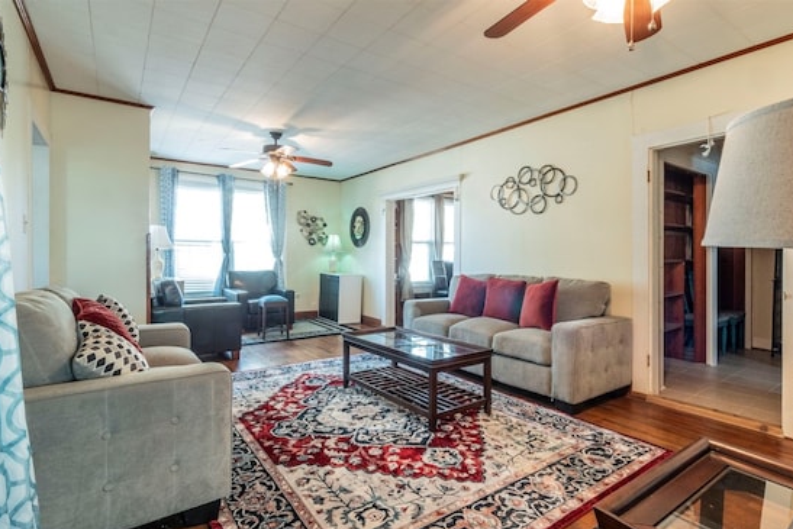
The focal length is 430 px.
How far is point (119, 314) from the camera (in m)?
2.716
